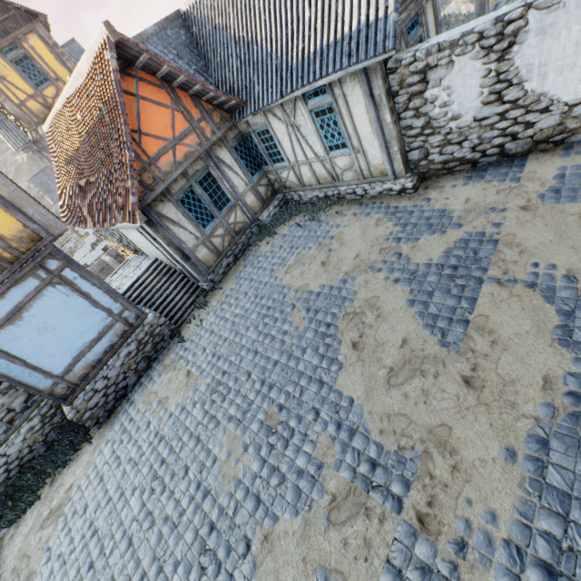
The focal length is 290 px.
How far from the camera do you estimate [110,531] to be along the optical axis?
5801 mm

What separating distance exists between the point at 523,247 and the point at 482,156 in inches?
123

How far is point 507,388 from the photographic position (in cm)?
416

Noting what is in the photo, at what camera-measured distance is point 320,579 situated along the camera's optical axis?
3.81m

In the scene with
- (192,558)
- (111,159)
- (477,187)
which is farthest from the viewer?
(111,159)

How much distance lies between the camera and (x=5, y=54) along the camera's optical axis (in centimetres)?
1377

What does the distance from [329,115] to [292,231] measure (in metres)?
3.52

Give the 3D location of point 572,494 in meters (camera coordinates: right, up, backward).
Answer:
(3.15, -2.28, -3.25)

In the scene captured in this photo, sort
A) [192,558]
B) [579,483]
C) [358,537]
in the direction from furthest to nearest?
1. [192,558]
2. [358,537]
3. [579,483]

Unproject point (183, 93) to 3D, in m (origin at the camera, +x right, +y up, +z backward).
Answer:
(-2.89, 5.32, -7.86)

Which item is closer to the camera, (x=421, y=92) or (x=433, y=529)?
(x=433, y=529)

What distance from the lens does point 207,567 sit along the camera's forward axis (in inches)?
179

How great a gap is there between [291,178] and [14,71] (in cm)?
1545

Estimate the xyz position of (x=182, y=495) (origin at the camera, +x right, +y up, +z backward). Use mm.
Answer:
(-2053, -3906, -5543)

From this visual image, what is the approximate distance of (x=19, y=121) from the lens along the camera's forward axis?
1482cm

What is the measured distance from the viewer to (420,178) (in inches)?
316

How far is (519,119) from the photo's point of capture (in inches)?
253

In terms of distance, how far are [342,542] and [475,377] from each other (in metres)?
3.02

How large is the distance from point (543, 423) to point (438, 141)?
6.47 metres

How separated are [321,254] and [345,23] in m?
5.04

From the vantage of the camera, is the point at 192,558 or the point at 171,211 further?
the point at 171,211

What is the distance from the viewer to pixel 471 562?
329 centimetres

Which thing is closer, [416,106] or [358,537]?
[358,537]
